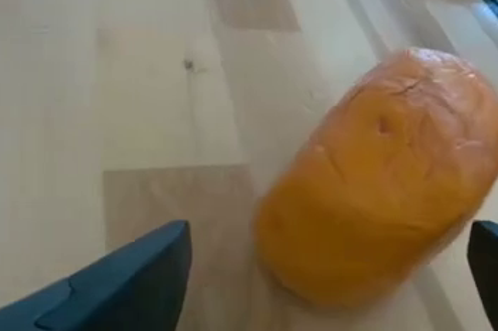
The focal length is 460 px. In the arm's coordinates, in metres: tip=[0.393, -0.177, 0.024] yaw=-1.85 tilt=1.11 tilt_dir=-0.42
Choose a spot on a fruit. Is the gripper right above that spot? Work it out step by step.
Fruit: pixel (386, 178)
Where the gripper would land: (339, 242)
Gap right in the picture ≈ 0.005 m
Gap up in the picture ≈ 0.005 m
Picture right, in the arm's axes = (cos(yaw), sin(yaw)) = (cos(-1.85), sin(-1.85)) = (-0.276, -0.961)
Picture up, in the arm's axes = (-sin(yaw), cos(yaw)) = (0.961, -0.276)
Move = gap right × picture right + gap up × picture up = 0.005 × (-0.276, -0.961) + 0.005 × (0.961, -0.276) = (0.003, -0.006) m
Goal = tip + move = (0.393, -0.177) + (0.003, -0.006) = (0.396, -0.183) m
Length of the move = √(0.003² + (-0.006)²) = 0.007 m
Lined up (within 0.02 m)? 0.007 < 0.02, so yes
